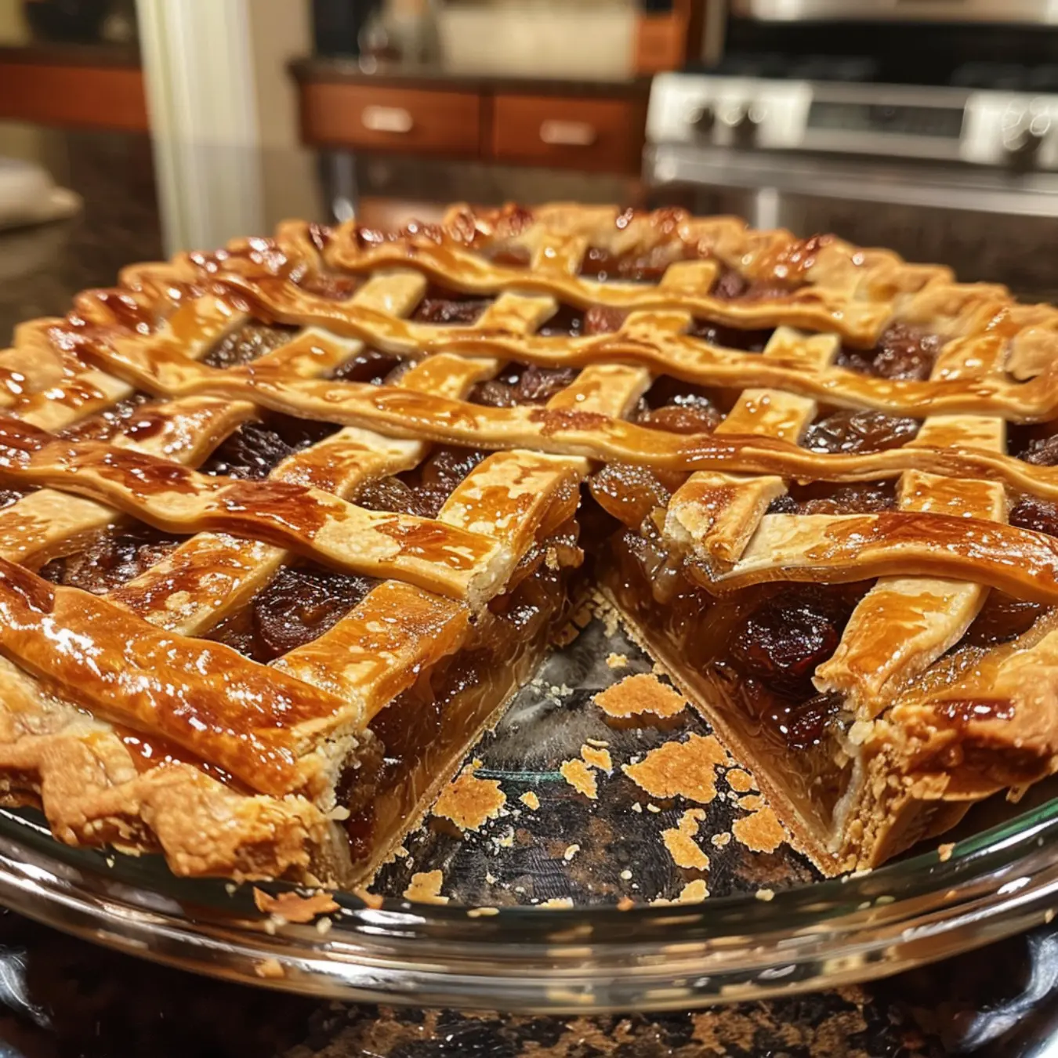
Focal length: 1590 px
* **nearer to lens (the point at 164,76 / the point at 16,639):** The point at 16,639.
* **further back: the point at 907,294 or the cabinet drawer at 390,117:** The cabinet drawer at 390,117.
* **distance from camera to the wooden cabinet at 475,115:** 3.8 m.
